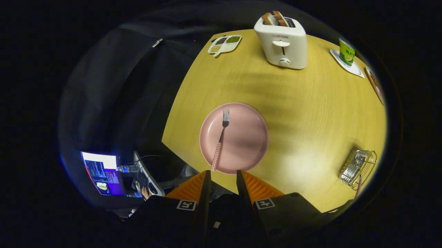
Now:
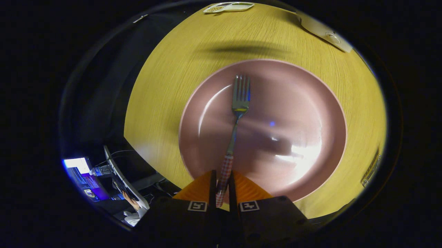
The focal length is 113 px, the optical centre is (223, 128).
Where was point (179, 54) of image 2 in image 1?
[197, 95]
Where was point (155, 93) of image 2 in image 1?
[186, 117]
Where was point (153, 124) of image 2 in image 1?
[185, 134]
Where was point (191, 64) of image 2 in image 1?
[204, 103]
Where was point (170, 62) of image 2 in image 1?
[193, 100]
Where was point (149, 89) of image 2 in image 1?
[181, 114]
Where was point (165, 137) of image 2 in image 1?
[191, 140]
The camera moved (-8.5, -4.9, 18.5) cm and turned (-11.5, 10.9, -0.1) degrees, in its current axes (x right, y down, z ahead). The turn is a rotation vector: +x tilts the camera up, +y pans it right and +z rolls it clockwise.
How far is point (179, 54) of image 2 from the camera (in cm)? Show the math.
Same point in image 1: (197, 95)
Lens distortion: too large to triangulate
Depth by eye: about 18.1 cm
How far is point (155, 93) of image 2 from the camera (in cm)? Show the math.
Same point in image 1: (186, 117)
Lens distortion: too large to triangulate
Depth by eye: about 20.4 cm
